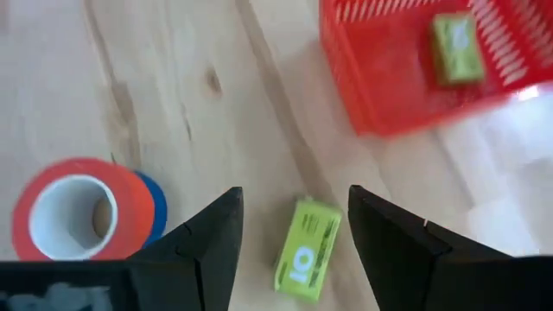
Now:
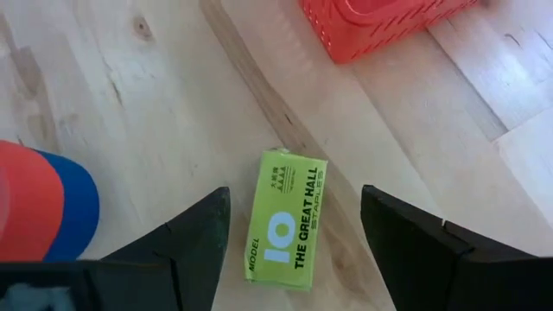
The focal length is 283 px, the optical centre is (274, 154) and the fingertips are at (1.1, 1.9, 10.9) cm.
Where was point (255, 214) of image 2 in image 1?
[287, 245]
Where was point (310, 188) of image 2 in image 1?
[327, 234]
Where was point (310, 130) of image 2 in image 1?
[330, 183]
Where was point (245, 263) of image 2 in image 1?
[275, 279]
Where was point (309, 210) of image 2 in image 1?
[324, 249]
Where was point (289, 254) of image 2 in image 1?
[306, 277]
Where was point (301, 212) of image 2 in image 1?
[318, 250]
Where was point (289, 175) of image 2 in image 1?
[314, 222]
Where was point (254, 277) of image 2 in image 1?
[280, 289]
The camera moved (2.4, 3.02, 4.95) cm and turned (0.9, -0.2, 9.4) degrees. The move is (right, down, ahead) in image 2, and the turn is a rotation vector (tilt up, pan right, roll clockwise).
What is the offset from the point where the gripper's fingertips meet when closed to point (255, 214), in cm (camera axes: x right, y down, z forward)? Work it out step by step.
Match in image 1: (287, 245)
Lens distortion: small
Without the rotation = (287, 245) rotated by (-0.9, 0.2, -9.4) degrees = (303, 246)
Parallax in x = 303 − 255 = 48 px
Pixels from centre = 303 − 274 = 29 px
Depth = (focal length × move right − pixels from centre × move ahead) / parallax = (283 × 2.4 − 29 × 4.95) / 48 = (679.2 − 143.55) / 48 = 535.65 / 48 = 11.2 cm
Right of the camera = (x − centre x) × depth / focal length = (255 − 274) × 11.2 / 283 = -0.8 cm
Down from the camera = (y − centre y) × depth / focal length = (214 − 154) × 11.2 / 283 = 2.4 cm
Offset = (right, down, depth) − fingertips = (-0.8, 2.4, 11.2) − (1.1, 1.9, 10.9) = (-1.9, 0.5, 0.3) cm
Between the fingers? yes
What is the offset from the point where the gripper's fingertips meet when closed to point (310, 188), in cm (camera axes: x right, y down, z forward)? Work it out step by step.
Match in image 1: (327, 234)
Lens distortion: small
Without the rotation = (327, 234) rotated by (-0.9, 0.2, -9.4) degrees = (341, 229)
Parallax in y = 229 − 188 = 41 px
Pixels from centre = 229 − 154 = 75 px
Depth = (focal length × move down − pixels from centre × move ahead) / parallax = (283 × 3.02 − 75 × 4.95) / 41 = (854.66 − 371.25) / 41 = 483.41 / 41 = 11.8 cm
Right of the camera = (x − centre x) × depth / focal length = (310 − 274) × 11.8 / 283 = 1.5 cm
Down from the camera = (y − centre y) × depth / focal length = (188 − 154) × 11.8 / 283 = 1.4 cm
Offset = (right, down, depth) − fingertips = (1.5, 1.4, 11.8) − (1.1, 1.9, 10.9) = (0.4, -0.5, 0.9) cm
Between the fingers? maybe
